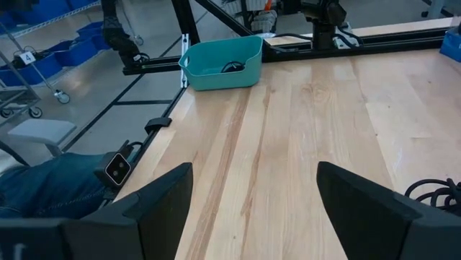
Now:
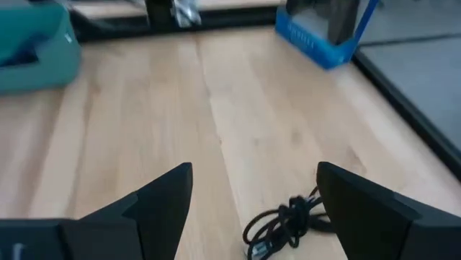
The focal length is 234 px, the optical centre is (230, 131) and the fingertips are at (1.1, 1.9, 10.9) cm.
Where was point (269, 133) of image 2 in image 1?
[429, 134]
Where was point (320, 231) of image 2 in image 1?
out of view
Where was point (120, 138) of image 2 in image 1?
[290, 123]
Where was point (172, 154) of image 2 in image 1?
[332, 140]
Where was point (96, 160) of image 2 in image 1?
[273, 134]
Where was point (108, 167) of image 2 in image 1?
[281, 140]
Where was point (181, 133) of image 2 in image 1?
[339, 126]
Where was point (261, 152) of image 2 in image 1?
[420, 147]
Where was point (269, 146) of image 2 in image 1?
[429, 144]
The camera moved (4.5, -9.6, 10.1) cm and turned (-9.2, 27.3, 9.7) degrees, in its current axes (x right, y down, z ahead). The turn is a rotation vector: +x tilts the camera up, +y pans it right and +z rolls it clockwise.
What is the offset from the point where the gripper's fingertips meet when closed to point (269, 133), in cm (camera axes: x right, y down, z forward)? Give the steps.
Same point in image 1: (429, 134)
Lens distortion: small
Corrected for the turn = (429, 134) rotated by (9.2, -27.3, -9.7) degrees = (282, 81)
Parallax in y = 81 - 133 = -52 px
Pixels from centre = 81 - 131 = -50 px
Depth = (focal length * move down - pixels from centre * move ahead) / parallax = (234 * (-9.6) - (-50) * 10.1) / (-52) = (-2246.4 - (-505)) / (-52) = -1741.4 / (-52) = 33.5 cm
Right of the camera = (x - centre x) * depth / focal length = (269 - 230) * 33.5 / 234 = 5.6 cm
Down from the camera = (y - centre y) * depth / focal length = (133 - 131) * 33.5 / 234 = 0.3 cm
Offset = (right, down, depth) - fingertips = (5.6, 0.3, 33.5) - (1.1, 1.9, 10.9) = (4.5, -1.6, 22.6) cm
Is that point where the fingertips would close? no
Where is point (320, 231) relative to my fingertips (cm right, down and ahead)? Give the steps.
Same point in image 1: out of view, so can't triangulate
Depth ~ 25.5 cm
Right of the camera = (x - centre x) * depth / focal length = (320 - 230) * 25.5 / 234 = 9.8 cm
Down from the camera = (y - centre y) * depth / focal length = (231 - 131) * 25.5 / 234 = 10.9 cm
Offset = (right, down, depth) - fingertips = (9.8, 10.9, 25.5) - (1.1, 1.9, 10.9) = (8.7, 9.0, 14.6) cm
Is that point where the fingertips would close? no
